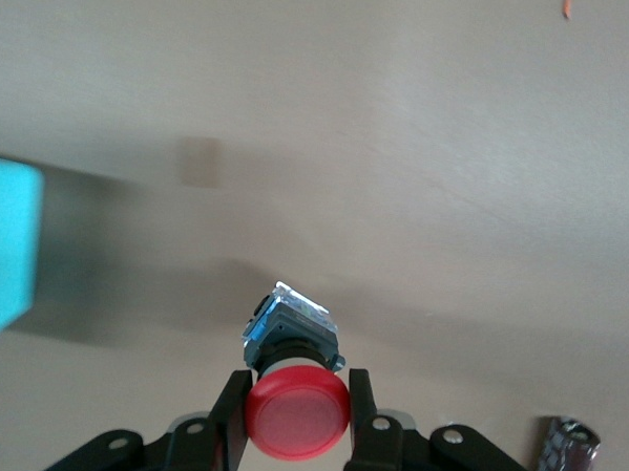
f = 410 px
> Distance, the surface at [288, 4] to the surface at [451, 186]? No need to be exact. Answer in a sentence.
They're about 6 in apart.
> Roughly how far is the surface at [71, 287] from the surface at [481, 155] in the actual scene? No need to be exact. Answer in a sentence.
They're about 11 in apart.
> i need the depth for the surface at [263, 447]
No need to be exact. Answer in a sentence.
Its depth is about 6 in.
> Less than 4 in between the lens and the surface at [288, 4]?
No.
> Say the depth of the surface at [536, 191]. No need to be exact. Tell me briefly.
Roughly 10 in.
